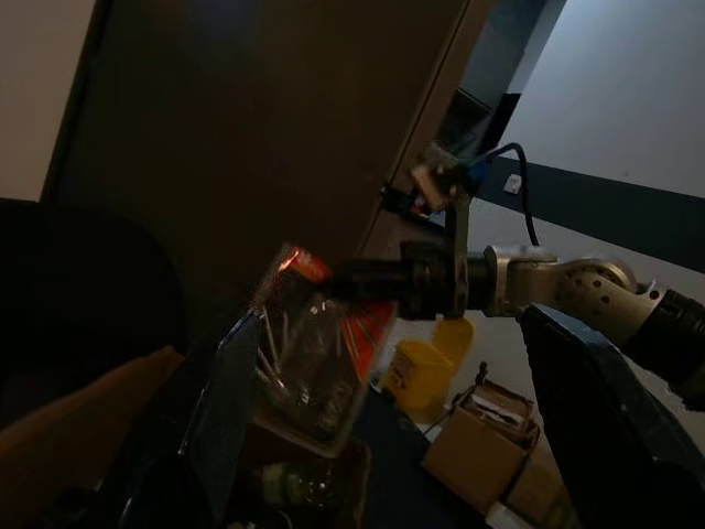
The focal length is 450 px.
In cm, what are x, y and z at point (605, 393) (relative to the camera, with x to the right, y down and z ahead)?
(4.1, 2.2, 7.3)

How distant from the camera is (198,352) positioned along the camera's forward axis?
8.3cm

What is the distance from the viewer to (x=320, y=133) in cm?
78.4

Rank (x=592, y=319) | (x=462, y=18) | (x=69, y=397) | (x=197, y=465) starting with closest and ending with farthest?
1. (x=197, y=465)
2. (x=592, y=319)
3. (x=69, y=397)
4. (x=462, y=18)

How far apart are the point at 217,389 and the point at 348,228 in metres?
0.746

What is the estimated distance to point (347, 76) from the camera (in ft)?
2.524

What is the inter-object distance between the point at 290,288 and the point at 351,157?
49.2 centimetres

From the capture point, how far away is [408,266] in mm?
348

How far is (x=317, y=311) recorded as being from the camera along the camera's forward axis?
1.174 ft

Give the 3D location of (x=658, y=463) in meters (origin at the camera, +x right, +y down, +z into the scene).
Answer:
(0.043, 0.029, 0.062)

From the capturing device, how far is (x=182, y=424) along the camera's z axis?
0.068 meters

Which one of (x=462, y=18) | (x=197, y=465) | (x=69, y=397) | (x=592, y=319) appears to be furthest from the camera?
(x=462, y=18)

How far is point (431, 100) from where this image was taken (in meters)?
0.792

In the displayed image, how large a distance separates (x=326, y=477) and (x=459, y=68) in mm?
687

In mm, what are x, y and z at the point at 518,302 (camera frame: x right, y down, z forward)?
(122, 31, 335)

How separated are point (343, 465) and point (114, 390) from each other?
0.279m

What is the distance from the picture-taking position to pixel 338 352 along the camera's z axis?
35.9cm

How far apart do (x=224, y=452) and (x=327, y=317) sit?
0.919 ft

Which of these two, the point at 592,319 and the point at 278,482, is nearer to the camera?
the point at 592,319

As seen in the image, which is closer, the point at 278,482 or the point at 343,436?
the point at 343,436

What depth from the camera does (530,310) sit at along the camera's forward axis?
0.339 feet

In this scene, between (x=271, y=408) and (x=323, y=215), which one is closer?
(x=271, y=408)

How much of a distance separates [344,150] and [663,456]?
0.769 m
